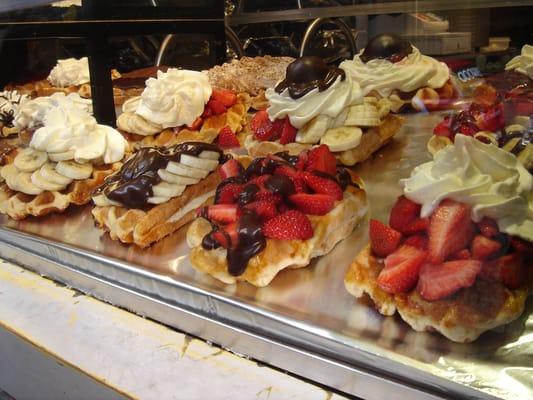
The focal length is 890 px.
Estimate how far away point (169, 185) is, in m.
0.779
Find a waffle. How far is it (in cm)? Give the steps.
Position in the image: (442, 311)
Edge pixels: (344, 283), (518, 315)
Span in pixels = sqrt((518 - 344)^2 + (315 - 283)^2) = 177 px
True span: about 10.8 cm
Depth = focal length * true span / span in pixels = 890 * 10.8 / 177 = 54.3 cm
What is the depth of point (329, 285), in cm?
63.7
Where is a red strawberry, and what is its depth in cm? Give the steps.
Position in the image: (449, 230)
Edge pixels: (436, 263), (459, 203)
Span in pixels = sqrt((459 - 436)^2 + (263 - 203)^2) = 64 px
True span: about 4.0 cm
Depth = focal length * true span / span in pixels = 890 * 4.0 / 64 = 55.6 cm
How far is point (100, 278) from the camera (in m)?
0.717
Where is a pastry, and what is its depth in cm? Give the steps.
Position in the image: (453, 245)
Edge pixels: (407, 321), (509, 153)
Span in pixels = sqrt((509 - 407)^2 + (321 - 153)^2) = 197 px
True span: about 12.3 cm
Depth = focal length * true span / span in pixels = 890 * 12.3 / 197 = 55.6 cm
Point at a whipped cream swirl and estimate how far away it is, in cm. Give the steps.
Position in the image: (477, 184)
Edge pixels: (416, 167), (532, 201)
Span in pixels = sqrt((532 - 416)^2 + (201 - 167)^2) = 121 px
True span: about 7.8 cm
Depth = focal length * true span / span in pixels = 890 * 7.8 / 121 = 57.4 cm
